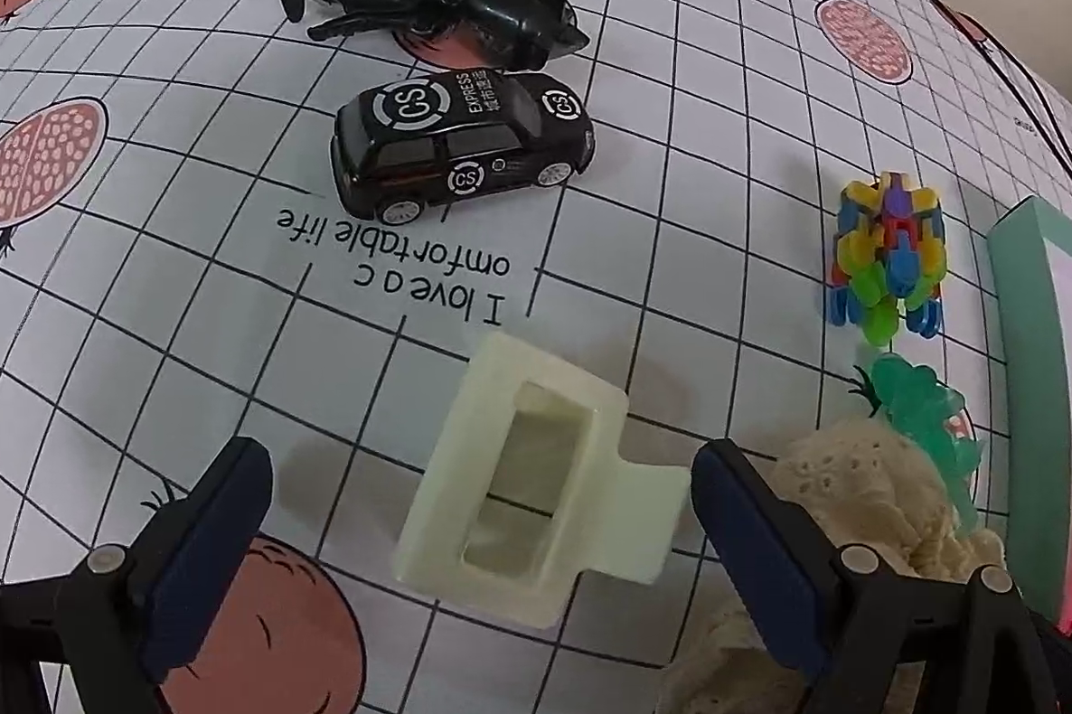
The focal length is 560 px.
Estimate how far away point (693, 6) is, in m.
0.20
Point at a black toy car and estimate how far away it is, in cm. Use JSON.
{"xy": [422, 141], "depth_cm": 13.1}
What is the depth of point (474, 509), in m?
0.09
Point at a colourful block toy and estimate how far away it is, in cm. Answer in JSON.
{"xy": [888, 247], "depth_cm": 12.0}
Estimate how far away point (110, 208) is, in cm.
15.1
